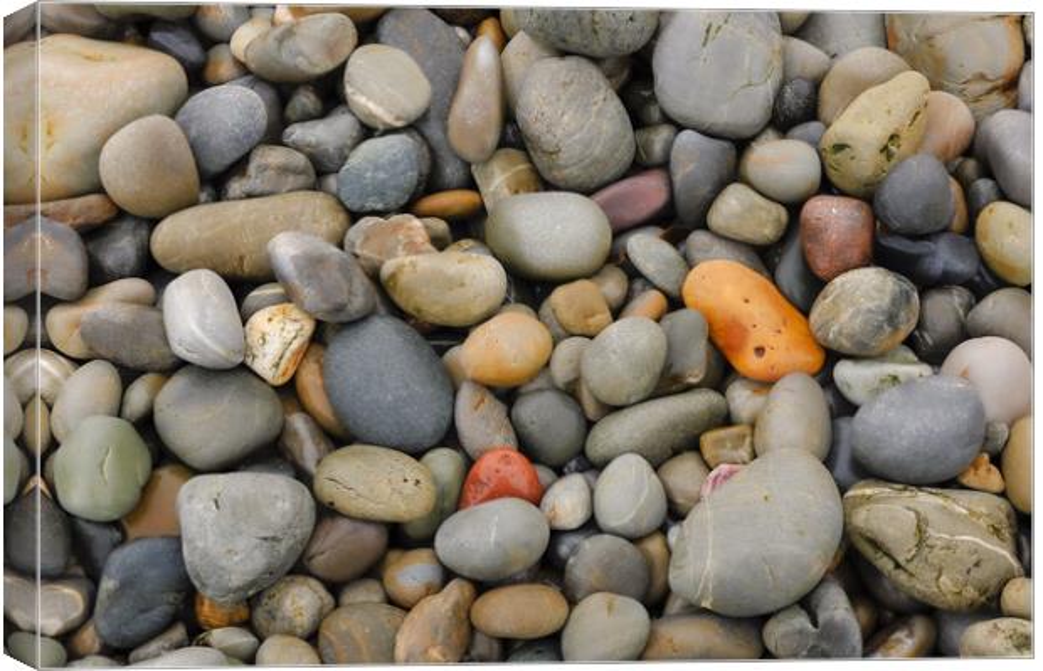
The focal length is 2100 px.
What distance separates the spot at pixel (924, 565) from the camera? (Unit: m)
Answer: 0.97 m.
I'd like the distance from the camera to the flat oval pebble at (759, 537). (Unit: m)
Answer: 0.96 m.
If I'm looking through this camera, how far away is the brown pebble at (836, 234)? (Unit: m)
Answer: 1.00 m.
